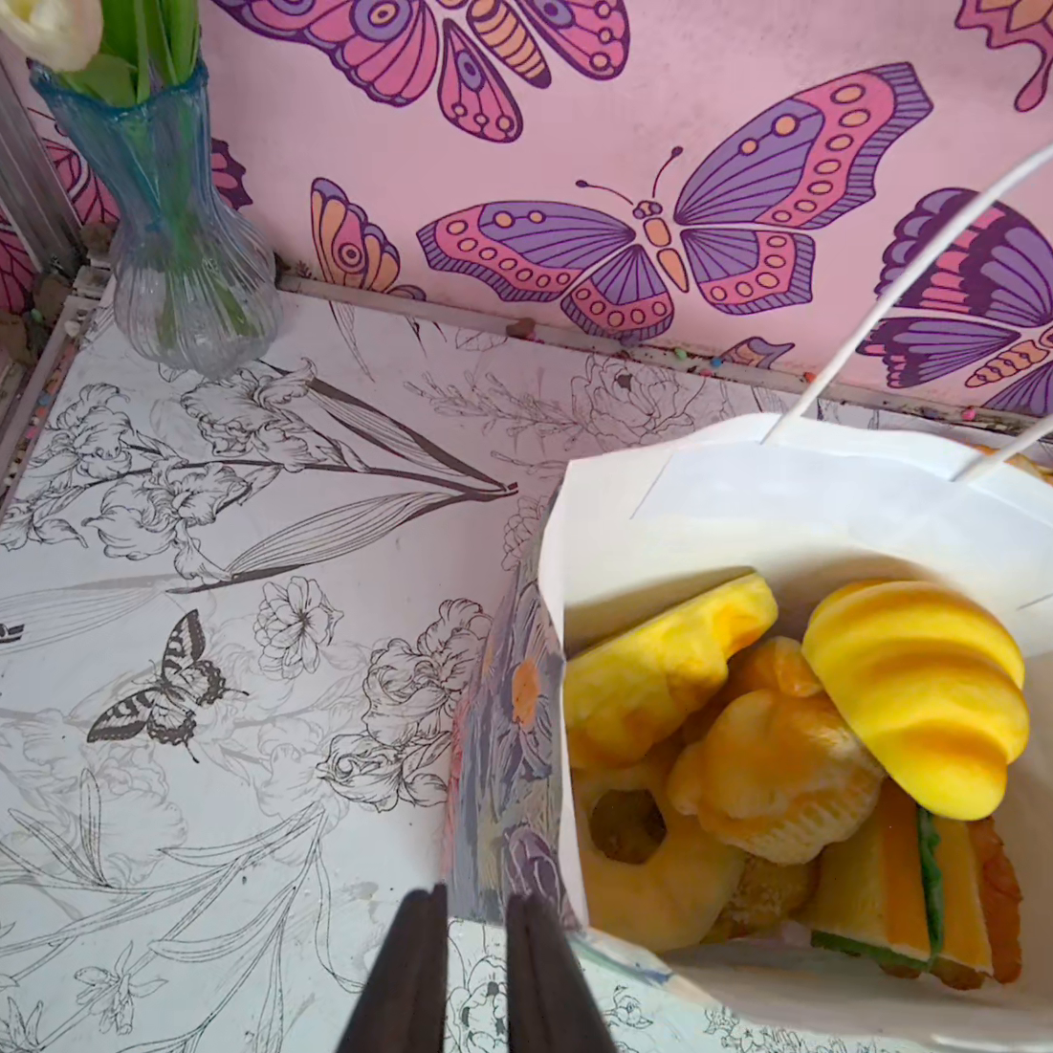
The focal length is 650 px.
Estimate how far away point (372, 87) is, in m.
0.41
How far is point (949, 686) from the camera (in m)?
0.20
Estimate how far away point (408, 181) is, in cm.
46.2
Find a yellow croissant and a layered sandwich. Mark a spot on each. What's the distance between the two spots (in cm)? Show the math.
Yellow croissant: at (914, 695), depth: about 19.8 cm
Layered sandwich: at (914, 887), depth: about 22.5 cm
Offset across the image: about 7.0 cm
Depth offset = 22.5 - 19.8 = 2.7 cm
Straight-line distance = sqrt(offset across the image^2 + depth offset^2) = sqrt(7.0^2 + 2.7^2) = 7.5 cm
